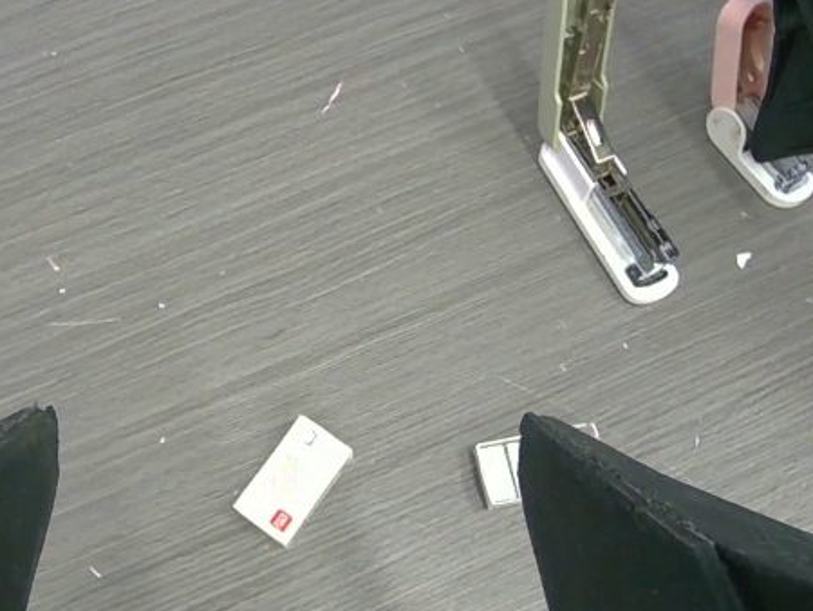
### How far away is the white-and-red card-like box from the hand's fingertips? No need to be exact. Spell it out.
twenty-two centimetres

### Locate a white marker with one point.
not in frame

